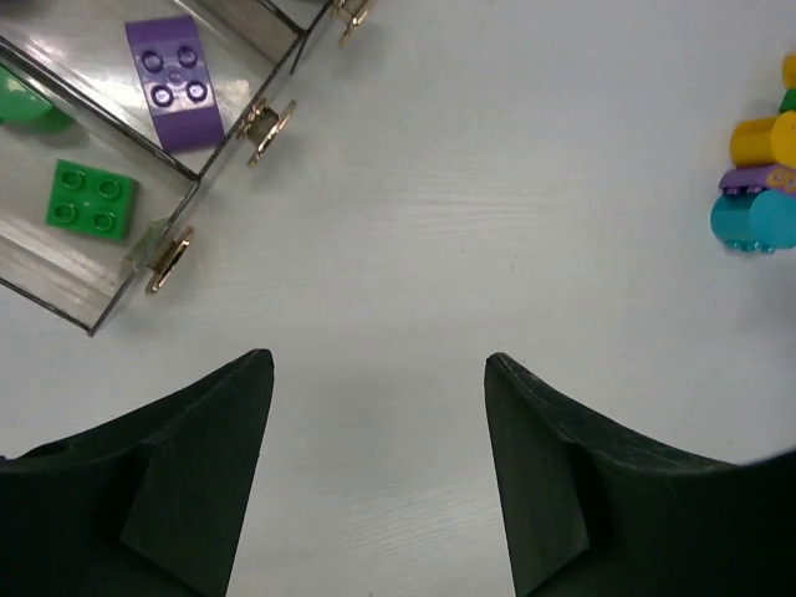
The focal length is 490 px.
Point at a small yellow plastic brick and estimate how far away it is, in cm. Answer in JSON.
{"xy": [764, 142], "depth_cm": 35.0}
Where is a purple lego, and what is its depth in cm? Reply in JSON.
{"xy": [164, 44], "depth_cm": 22.6}
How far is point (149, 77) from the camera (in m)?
0.226
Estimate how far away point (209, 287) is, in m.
0.270
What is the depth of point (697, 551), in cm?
5.0
